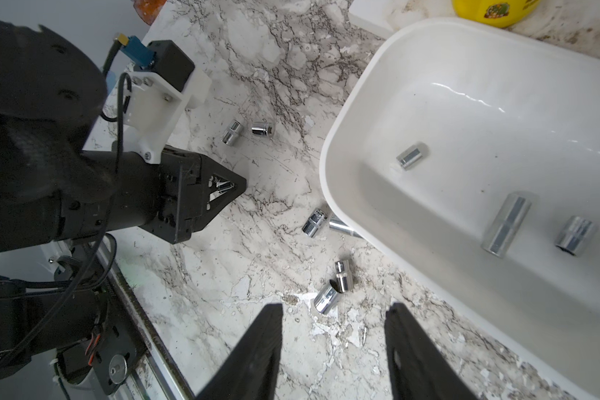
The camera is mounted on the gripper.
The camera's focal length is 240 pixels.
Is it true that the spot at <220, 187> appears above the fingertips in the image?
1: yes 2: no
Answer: 1
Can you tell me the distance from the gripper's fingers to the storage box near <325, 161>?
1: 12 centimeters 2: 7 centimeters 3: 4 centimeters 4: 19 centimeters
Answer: 1
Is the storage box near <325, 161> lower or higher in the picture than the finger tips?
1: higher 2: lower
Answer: 1
